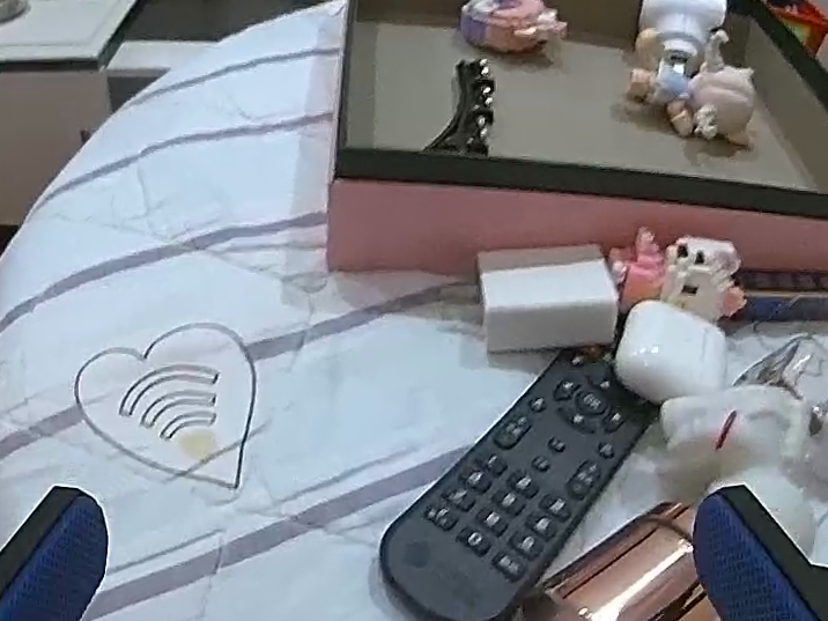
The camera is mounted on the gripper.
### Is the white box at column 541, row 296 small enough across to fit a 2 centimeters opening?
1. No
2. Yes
1. No

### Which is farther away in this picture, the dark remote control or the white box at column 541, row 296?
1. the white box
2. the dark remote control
1. the white box

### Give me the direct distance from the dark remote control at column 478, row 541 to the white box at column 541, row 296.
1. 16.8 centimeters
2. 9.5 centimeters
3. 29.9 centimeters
2. 9.5 centimeters

